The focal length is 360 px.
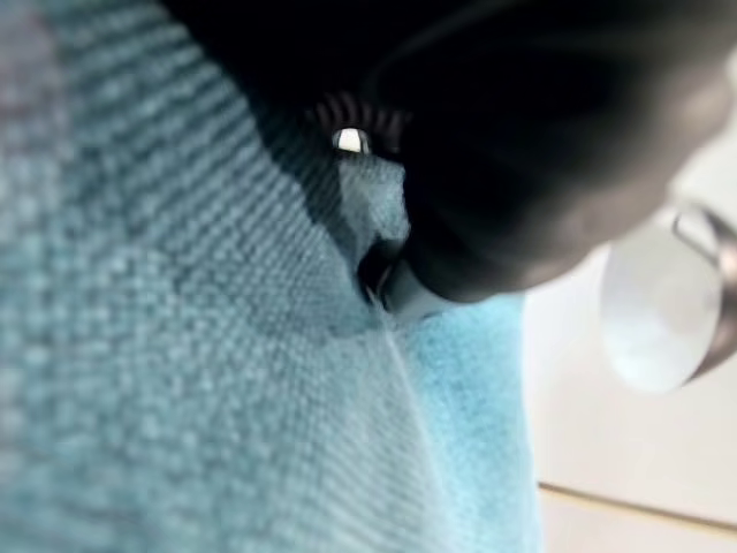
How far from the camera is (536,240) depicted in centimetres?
6.5

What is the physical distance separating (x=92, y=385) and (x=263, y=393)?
2.5cm

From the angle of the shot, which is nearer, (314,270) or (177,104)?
(177,104)

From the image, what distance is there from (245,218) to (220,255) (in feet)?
0.03

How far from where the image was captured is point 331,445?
0.258ft

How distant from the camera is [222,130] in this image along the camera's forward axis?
0.07 metres

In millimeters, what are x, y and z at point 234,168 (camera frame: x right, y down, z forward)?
(-27, -25, 69)

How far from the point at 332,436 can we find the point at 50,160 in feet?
0.22

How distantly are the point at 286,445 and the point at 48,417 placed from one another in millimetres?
34

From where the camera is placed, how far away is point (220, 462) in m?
0.05

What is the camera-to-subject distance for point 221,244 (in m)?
0.07

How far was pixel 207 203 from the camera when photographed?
6.4cm

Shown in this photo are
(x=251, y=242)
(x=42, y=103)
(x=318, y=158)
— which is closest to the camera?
(x=42, y=103)

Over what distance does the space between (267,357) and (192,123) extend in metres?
0.04

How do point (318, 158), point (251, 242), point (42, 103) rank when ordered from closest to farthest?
point (42, 103)
point (251, 242)
point (318, 158)

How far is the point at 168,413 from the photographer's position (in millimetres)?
51

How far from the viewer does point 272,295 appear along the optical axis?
0.240 feet

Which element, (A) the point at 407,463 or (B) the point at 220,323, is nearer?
(B) the point at 220,323

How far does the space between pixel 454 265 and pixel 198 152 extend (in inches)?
2.11

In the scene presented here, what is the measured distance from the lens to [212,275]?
62 mm

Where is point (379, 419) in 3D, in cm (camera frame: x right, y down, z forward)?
(0.1, 3.3, 9.7)

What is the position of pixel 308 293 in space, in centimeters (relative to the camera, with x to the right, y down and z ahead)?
(-1.6, -0.1, 8.3)

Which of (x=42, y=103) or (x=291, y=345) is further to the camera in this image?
(x=291, y=345)
